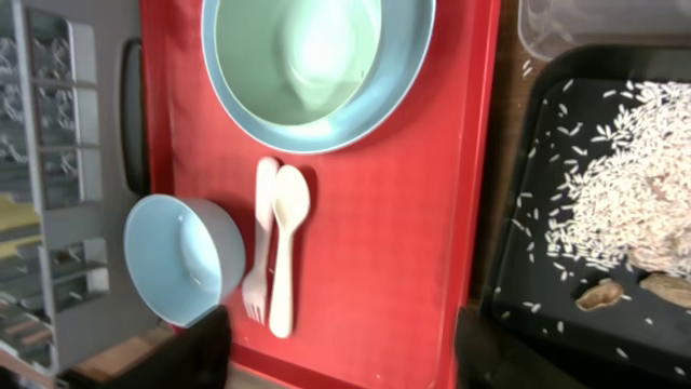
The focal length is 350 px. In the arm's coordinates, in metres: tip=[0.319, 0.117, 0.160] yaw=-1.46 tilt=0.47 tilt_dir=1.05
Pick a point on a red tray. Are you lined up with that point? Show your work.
Red tray: pixel (384, 242)
Spot straight below the gripper: (433, 208)
Error right in the image ≈ -0.034 m
Error up in the image ≈ -0.029 m
Image right, in the arm's axes = (cos(yaw), sin(yaw)) = (cos(-1.46), sin(-1.46)) = (0.111, -0.994)
Image up, in the arm's axes = (-sin(yaw), cos(yaw)) = (0.994, 0.111)
Move = error right × image right + error up × image up = -0.034 × (0.111, -0.994) + (-0.029) × (0.994, 0.111) = (-0.033, 0.031) m
Target = tip + move = (0.319, 0.117) + (-0.033, 0.031) = (0.286, 0.148) m
Length of the move = √((-0.033)² + 0.031²) = 0.045 m
Lined up (within 0.02 m)? 0.045 ≥ 0.02, so no
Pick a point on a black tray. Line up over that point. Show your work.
Black tray: pixel (600, 66)
Spot straight below the gripper: (433, 208)
Error right in the image ≈ 0.086 m
Error up in the image ≈ 0.087 m
Image right, in the arm's axes = (cos(yaw), sin(yaw)) = (cos(-1.46), sin(-1.46)) = (0.111, -0.994)
Image up, in the arm's axes = (-sin(yaw), cos(yaw)) = (0.994, 0.111)
Move = error right × image right + error up × image up = 0.086 × (0.111, -0.994) + 0.087 × (0.994, 0.111) = (0.096, -0.076) m
Target = tip + move = (0.319, 0.117) + (0.096, -0.076) = (0.415, 0.041) m
Length of the move = √(0.096² + (-0.076)²) = 0.122 m
Already lined up (within 0.02 m)? 0.122 ≥ 0.02, so no
